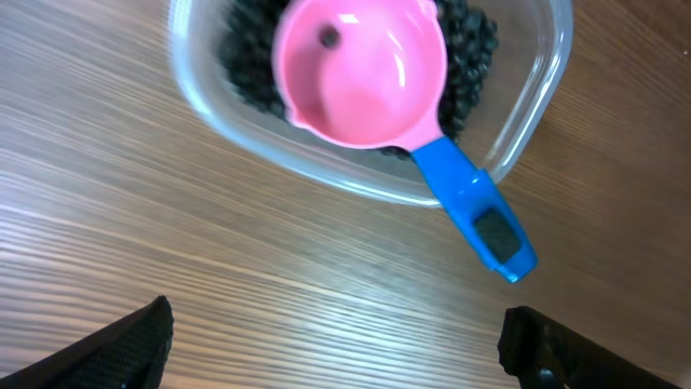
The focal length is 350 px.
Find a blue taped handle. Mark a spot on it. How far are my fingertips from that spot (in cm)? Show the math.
Where the fingertips would meet: pixel (341, 322), depth ≈ 9.5 cm
Blue taped handle: pixel (461, 185), depth ≈ 15.5 cm
Ahead = object depth − fingertip depth = 15.5 − 9.5 = 6.0 cm
Right of the fingertips ≈ 5.3 cm
Down from the fingertips ≈ -3.9 cm
Straight-line distance = √(ahead² + right² + down²) = √(6.0² + 5.3² + (-3.9)²) = 8.9 cm
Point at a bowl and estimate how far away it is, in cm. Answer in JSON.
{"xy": [373, 174], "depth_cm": 16.4}
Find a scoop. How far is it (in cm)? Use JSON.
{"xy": [358, 61], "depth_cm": 17.4}
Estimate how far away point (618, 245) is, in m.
0.30
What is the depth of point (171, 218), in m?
0.23
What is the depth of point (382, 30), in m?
0.17
